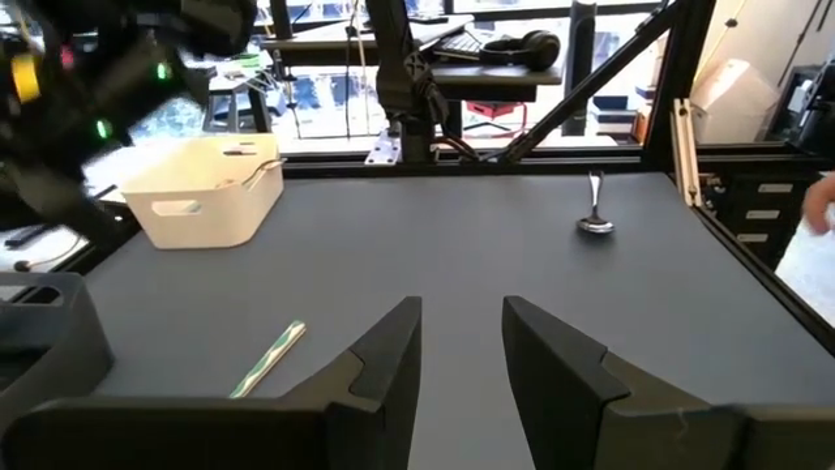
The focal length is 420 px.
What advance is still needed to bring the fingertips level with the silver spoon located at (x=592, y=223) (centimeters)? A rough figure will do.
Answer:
38
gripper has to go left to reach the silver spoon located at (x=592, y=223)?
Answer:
no
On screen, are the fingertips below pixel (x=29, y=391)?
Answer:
no
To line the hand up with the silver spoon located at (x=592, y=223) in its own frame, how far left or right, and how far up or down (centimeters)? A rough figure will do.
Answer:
right by 19 / down by 10
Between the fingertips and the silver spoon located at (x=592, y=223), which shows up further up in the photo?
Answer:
the silver spoon located at (x=592, y=223)
